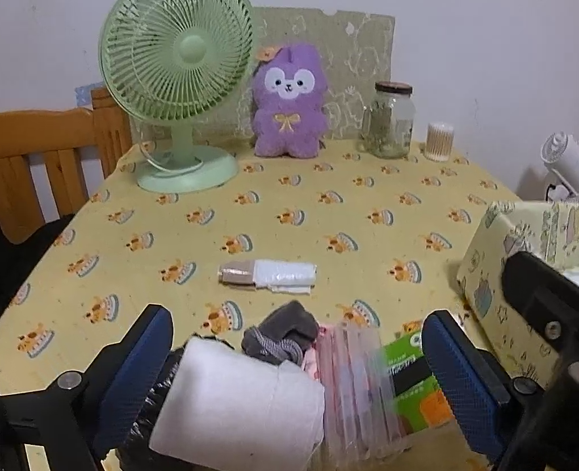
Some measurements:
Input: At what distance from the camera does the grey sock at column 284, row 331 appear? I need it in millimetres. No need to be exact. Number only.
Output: 231
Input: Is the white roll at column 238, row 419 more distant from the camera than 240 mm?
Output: No.
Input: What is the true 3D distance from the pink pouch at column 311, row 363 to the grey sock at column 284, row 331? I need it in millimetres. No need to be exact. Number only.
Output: 37
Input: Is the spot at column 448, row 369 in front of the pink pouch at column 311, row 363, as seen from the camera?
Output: Yes.
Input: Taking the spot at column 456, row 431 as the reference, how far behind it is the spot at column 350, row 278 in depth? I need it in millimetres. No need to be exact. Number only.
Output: 149
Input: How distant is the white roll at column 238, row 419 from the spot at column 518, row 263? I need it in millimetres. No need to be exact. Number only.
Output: 157
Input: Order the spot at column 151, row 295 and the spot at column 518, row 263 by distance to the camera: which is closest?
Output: spot at column 518, row 263
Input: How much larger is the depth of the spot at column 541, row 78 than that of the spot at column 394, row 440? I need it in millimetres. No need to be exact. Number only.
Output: 487
